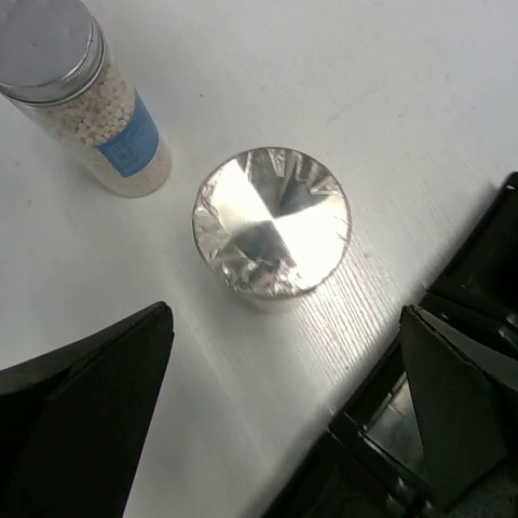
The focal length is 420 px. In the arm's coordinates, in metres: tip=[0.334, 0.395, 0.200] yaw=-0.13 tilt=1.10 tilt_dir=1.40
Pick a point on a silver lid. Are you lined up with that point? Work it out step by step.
Silver lid: at (271, 213)
Spot straight below the gripper: (277, 336)
Error right in the picture ≈ -0.006 m
Error up in the picture ≈ 0.046 m
Picture right, in the arm's axes = (cos(yaw), sin(yaw)) = (cos(-0.13), sin(-0.13)) = (0.992, -0.130)
Picture up, in the arm's axes = (-sin(yaw), cos(yaw)) = (0.130, 0.992)
Move = error right × picture right + error up × picture up = -0.006 × (0.992, -0.130) + 0.046 × (0.130, 0.992) = (0.000, 0.046) m
New position = tip + move = (0.334, 0.395) + (0.000, 0.046) = (0.334, 0.441) m
Length of the move = √(0.000² + 0.046²) = 0.046 m
Lined up (within 0.02 m)? 0.046 ≥ 0.02, so no
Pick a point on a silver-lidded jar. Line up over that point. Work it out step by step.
Silver-lidded jar: at (40, 51)
Spot straight below the gripper: (277, 336)
Error right in the picture ≈ -0.115 m
Error up in the picture ≈ 0.121 m
Picture right, in the arm's axes = (cos(yaw), sin(yaw)) = (cos(-0.13), sin(-0.13)) = (0.992, -0.130)
Picture up, in the arm's axes = (-sin(yaw), cos(yaw)) = (0.130, 0.992)
Move = error right × picture right + error up × picture up = -0.115 × (0.992, -0.130) + 0.121 × (0.130, 0.992) = (-0.098, 0.135) m
New position = tip + move = (0.334, 0.395) + (-0.098, 0.135) = (0.236, 0.530) m
Length of the move = √((-0.098)² + 0.135²) = 0.167 m
Lined up before moving (within 0.02 m)? 0.167 ≥ 0.02, so no
